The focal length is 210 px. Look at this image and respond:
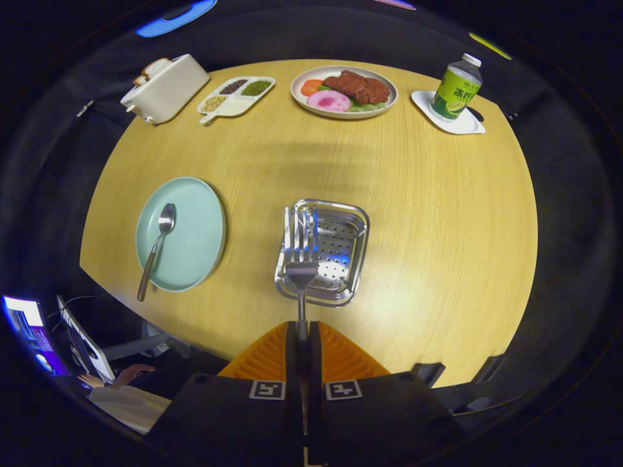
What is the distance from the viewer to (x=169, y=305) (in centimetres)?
30.3

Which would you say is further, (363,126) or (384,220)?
(363,126)

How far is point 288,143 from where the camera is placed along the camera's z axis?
0.325 m

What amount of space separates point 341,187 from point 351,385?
0.918ft

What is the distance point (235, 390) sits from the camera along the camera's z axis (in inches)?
2.13

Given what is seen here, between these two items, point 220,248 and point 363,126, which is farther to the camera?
point 363,126

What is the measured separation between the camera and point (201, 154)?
34.8 centimetres

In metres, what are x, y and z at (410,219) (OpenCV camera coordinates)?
(0.139, -0.024, 0.276)

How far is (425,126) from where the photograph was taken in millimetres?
299

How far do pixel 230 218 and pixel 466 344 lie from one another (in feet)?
1.488

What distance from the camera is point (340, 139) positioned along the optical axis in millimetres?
314

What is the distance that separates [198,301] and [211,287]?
4.3cm

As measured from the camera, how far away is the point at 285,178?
31.3cm

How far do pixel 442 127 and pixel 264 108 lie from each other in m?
0.344

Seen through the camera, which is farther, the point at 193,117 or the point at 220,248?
the point at 193,117

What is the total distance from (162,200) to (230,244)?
7.14 inches

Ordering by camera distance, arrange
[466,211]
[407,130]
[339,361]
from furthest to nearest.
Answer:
[407,130], [466,211], [339,361]

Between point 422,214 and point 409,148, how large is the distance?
0.129 meters

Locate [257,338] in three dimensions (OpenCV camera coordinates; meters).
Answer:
(-0.081, 0.180, 0.276)

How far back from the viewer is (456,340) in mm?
233

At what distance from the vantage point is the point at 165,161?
1.185ft

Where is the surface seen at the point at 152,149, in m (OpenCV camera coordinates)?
(-0.393, -0.248, 0.378)

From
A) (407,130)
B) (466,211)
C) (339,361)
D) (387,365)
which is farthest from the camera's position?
(407,130)
